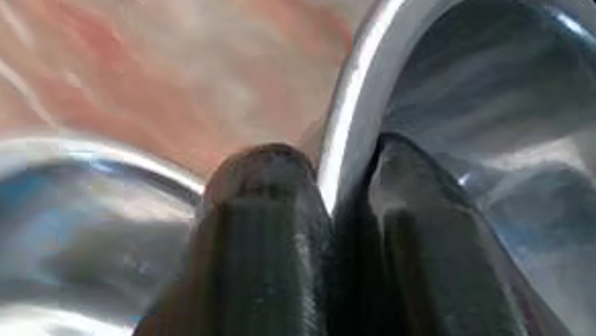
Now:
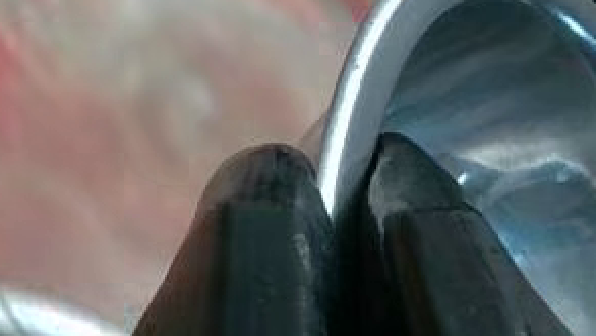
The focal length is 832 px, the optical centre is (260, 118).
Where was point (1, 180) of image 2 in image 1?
[122, 122]
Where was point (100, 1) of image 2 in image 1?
[171, 14]
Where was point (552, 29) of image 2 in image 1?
on the gripper
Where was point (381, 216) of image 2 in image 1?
on the gripper
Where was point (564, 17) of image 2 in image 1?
on the gripper
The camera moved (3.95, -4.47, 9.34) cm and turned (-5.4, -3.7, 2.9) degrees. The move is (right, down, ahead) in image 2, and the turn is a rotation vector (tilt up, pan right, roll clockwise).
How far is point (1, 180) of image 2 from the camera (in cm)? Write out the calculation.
Same point in image 1: (122, 122)
Lens distortion: small
With the camera's turn undone = (122, 122) rotated by (5.4, 3.7, -2.9) degrees = (175, 49)
Shift in x = 175 - 1 = 174 px
Pixels from centre = 175 - 260 = -85 px
Depth = (focal length * move right - pixels from centre * move ahead) / shift = (832 * 3.95 - (-85) * 9.34) / 174 = (3286.4 - (-793.9)) / 174 = 4080.3 / 174 = 23.4 cm
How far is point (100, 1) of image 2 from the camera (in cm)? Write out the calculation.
Same point in image 1: (171, 14)
Lens distortion: small
With the camera's turn undone = (171, 14) rotated by (5.4, 3.7, -2.9) degrees = (217, -63)
Shift in x = 217 - 100 = 117 px
Pixels from centre = 217 - 260 = -43 px
Depth = (focal length * move right - pixels from centre * move ahead) / shift = (832 * 3.95 - (-43) * 9.34) / 117 = (3286.4 - (-401.62)) / 117 = 3688.02 / 117 = 31.5 cm
